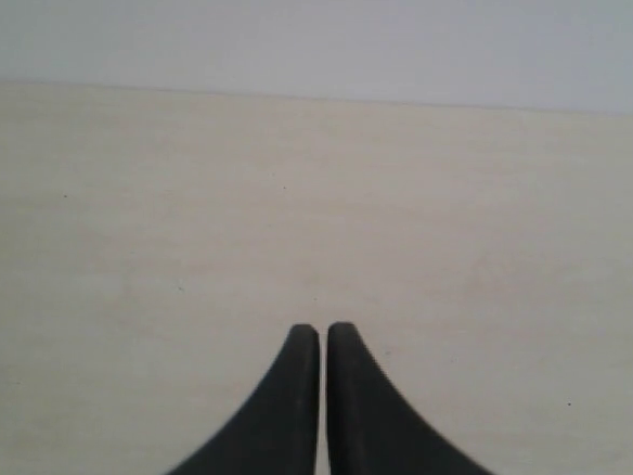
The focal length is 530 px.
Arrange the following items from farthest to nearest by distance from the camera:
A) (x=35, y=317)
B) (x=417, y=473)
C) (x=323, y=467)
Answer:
1. (x=35, y=317)
2. (x=323, y=467)
3. (x=417, y=473)

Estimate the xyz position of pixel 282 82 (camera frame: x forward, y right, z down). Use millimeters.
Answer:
(666, -43, -194)

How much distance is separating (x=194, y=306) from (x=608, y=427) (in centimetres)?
26.7

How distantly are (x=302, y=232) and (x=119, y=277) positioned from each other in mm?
146

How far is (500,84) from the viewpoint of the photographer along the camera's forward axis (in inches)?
25.58

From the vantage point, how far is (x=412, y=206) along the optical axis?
48.7 cm

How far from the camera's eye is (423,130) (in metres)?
0.616

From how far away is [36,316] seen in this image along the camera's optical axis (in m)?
0.362

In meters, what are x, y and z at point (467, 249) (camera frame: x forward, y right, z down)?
(0.438, 0.124, 0.010)

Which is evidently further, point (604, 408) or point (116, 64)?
point (116, 64)

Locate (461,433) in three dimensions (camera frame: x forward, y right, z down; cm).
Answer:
(30.5, 8.1, 11.0)

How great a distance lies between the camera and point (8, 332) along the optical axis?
0.350 meters

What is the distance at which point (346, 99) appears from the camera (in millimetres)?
673

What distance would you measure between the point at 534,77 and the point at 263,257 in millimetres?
433

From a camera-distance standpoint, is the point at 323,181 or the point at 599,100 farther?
the point at 599,100

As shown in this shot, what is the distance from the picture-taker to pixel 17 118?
59.5cm

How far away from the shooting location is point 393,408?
83mm

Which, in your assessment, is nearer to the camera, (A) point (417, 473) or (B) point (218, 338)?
(A) point (417, 473)

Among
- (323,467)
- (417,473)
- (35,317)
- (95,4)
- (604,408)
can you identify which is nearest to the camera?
(417,473)

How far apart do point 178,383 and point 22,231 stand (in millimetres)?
211

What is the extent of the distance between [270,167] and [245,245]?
0.417 ft

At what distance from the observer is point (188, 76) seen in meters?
0.669

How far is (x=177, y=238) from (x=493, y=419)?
10.58 inches
